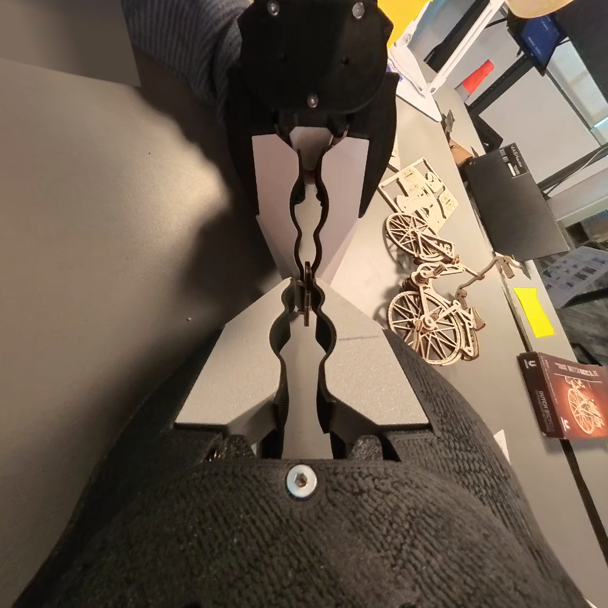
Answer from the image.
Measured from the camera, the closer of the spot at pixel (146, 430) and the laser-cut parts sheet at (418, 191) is the spot at pixel (146, 430).
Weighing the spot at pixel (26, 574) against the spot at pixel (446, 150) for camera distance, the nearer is the spot at pixel (26, 574).
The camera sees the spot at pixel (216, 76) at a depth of 18 cm.
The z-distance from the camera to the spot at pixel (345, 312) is 10 cm.
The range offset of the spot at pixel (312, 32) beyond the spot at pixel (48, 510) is 3 cm.
